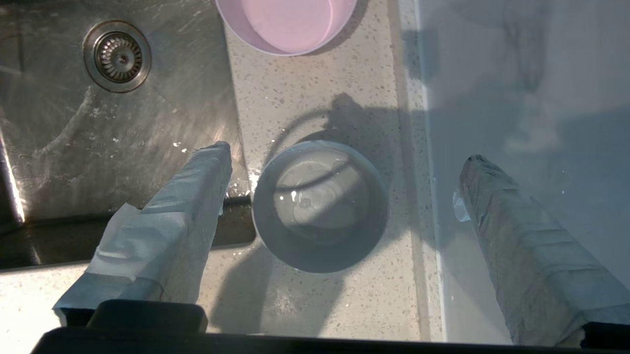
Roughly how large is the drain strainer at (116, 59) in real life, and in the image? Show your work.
True span ~ 11.7 cm
Edges: (116, 20), (116, 92)
Span in pixels = 92 - 20 = 72 px
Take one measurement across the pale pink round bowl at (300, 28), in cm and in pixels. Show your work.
True span ~ 9.7 cm
Edges: (230, 28), (342, 28)
Span in pixels = 342 - 230 = 112 px
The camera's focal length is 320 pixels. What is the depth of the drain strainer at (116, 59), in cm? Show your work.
Depth = focal length * true span / span in pixels = 320 * 11.7 / 72 = 52.0 cm
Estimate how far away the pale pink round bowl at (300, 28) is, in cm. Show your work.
Depth = focal length * true span / span in pixels = 320 * 9.7 / 112 = 27.7 cm
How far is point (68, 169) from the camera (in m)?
0.561
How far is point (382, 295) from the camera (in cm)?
33.3
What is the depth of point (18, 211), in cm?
56.3
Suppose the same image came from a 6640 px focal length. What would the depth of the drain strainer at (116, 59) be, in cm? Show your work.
Depth = focal length * true span / span in pixels = 6640 * 11.7 / 72 = 1079.0 cm
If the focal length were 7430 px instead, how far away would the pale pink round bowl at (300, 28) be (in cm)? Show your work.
Depth = focal length * true span / span in pixels = 7430 * 9.7 / 112 = 643.5 cm
